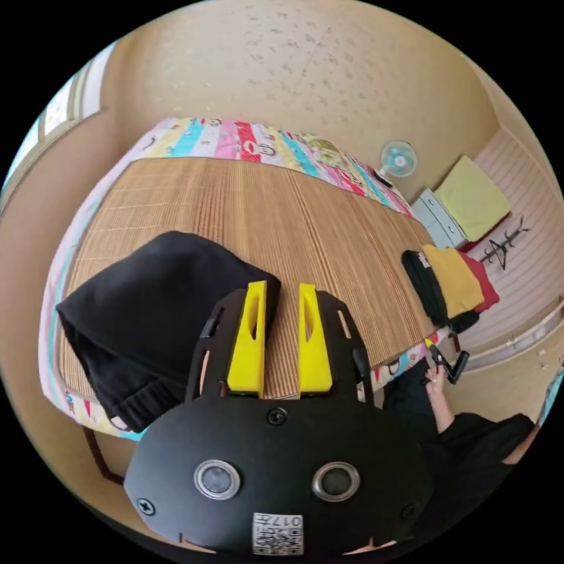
[request] Please tell me the depth of the spot at pixel (255,403) as seen from the camera. No need to be exact.
[reply] 5 cm
[request] Please tell me the depth of the spot at pixel (295,406) as seen from the camera. No need to be exact.
[reply] 5 cm
[request] How far back from the lens is the spot at pixel (264,406)? No need to be exact.
[reply] 5 cm
[request] From the spot at pixel (295,406), how far is the spot at pixel (264,406)? No need to be exact.
[reply] 1 cm
